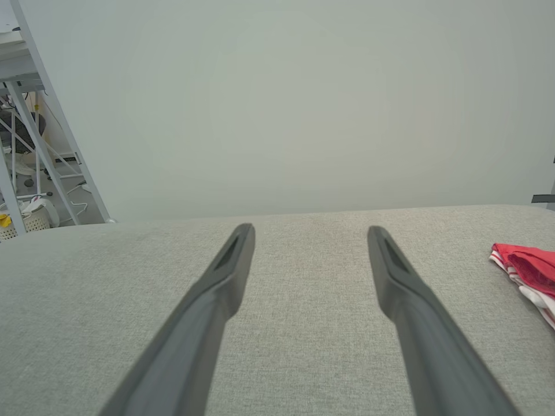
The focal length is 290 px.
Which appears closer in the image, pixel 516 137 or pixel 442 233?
pixel 442 233

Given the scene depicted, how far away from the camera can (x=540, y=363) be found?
0.627ft

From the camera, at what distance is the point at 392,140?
1.757ft

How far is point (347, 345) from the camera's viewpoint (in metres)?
0.23

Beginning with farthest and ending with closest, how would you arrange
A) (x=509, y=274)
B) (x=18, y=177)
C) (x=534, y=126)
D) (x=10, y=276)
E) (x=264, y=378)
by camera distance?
(x=18, y=177) > (x=534, y=126) > (x=10, y=276) > (x=509, y=274) > (x=264, y=378)

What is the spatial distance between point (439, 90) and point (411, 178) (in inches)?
6.75

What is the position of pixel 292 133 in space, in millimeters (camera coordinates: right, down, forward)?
(30, -148, 565)

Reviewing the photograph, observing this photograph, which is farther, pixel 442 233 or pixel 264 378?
pixel 442 233

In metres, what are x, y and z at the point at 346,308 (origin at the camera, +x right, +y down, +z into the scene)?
(0.065, 0.096, 0.266)

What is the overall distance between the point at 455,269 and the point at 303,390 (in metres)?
0.20

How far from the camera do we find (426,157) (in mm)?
540

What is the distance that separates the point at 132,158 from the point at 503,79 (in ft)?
2.48

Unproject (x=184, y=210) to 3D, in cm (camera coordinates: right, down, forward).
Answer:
(-21.8, 0.6, 68.6)

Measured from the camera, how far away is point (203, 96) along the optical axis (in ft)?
1.86

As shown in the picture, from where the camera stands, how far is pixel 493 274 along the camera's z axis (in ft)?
0.91

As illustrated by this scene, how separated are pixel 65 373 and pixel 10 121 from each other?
97.30 inches

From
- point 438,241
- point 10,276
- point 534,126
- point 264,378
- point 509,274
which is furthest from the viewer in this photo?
point 534,126

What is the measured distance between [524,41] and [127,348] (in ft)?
2.33

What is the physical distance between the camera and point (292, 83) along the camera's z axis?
0.53 meters

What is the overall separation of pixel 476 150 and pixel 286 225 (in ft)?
1.35

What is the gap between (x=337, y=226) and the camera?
40.9 cm

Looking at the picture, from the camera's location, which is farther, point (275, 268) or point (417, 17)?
point (417, 17)

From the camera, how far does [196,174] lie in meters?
0.64
